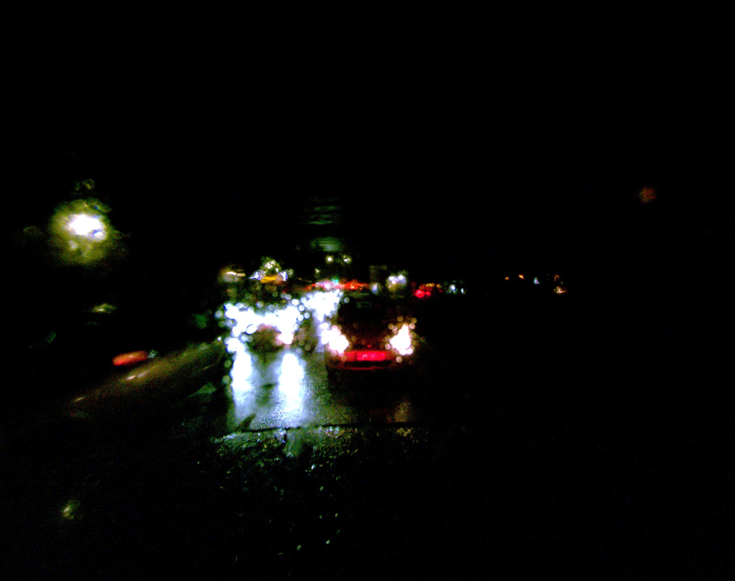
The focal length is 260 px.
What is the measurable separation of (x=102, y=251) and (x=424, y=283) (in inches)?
2618

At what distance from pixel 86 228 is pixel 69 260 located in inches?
62.9

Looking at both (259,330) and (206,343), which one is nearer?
(206,343)

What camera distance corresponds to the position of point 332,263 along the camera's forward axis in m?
79.5

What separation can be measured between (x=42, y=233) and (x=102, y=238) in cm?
218

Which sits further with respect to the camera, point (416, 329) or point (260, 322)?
point (416, 329)

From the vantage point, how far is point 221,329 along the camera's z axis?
4.58m

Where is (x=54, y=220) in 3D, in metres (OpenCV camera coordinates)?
(-12.01, -2.78, 9.88)

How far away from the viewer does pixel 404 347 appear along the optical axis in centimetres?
487

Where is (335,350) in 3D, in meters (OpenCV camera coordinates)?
(-0.60, 1.03, 4.67)

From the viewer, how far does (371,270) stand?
41.9 meters

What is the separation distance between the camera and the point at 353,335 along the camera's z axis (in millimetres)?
4791

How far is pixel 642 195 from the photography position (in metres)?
2.82

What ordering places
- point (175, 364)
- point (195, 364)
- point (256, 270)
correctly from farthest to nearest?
1. point (256, 270)
2. point (195, 364)
3. point (175, 364)

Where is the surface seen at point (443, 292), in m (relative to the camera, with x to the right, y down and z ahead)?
(15.54, -0.10, 53.96)

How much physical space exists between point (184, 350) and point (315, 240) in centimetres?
1495

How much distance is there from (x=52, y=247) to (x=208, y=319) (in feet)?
35.8

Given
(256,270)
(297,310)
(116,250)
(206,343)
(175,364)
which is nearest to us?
(175,364)

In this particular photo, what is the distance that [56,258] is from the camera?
390 inches

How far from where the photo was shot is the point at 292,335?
849cm

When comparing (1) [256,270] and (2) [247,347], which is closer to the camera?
(2) [247,347]

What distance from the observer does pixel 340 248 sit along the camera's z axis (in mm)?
21287

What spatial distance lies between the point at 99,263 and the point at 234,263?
12309 millimetres
